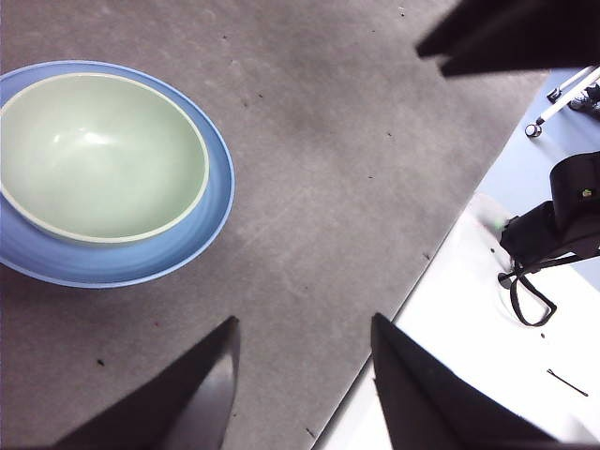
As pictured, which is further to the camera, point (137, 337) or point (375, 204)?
point (375, 204)

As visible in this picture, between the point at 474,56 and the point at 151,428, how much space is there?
25.3cm

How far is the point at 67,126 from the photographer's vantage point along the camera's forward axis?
318 mm

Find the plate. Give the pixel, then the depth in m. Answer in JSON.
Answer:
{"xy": [116, 262], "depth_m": 0.278}

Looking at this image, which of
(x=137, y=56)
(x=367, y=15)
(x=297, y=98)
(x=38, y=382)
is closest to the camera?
(x=38, y=382)

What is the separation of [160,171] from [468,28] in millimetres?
240

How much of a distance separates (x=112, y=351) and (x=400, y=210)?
31.4 centimetres

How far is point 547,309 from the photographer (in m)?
0.498

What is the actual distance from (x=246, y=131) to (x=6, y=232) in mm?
230

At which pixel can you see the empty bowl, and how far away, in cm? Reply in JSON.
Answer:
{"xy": [99, 155], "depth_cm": 33.4}

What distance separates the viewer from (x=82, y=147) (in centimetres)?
32.7

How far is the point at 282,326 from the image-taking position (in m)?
0.352

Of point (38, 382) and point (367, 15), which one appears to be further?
point (367, 15)

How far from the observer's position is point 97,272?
0.882 feet

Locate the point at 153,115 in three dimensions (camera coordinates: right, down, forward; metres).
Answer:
(-0.121, -0.086, 0.336)

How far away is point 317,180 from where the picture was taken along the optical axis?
17.32 inches

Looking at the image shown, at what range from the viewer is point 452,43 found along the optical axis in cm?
25.8

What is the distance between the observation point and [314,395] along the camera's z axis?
337 mm

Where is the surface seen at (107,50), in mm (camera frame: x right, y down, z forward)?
(-187, -165, 401)
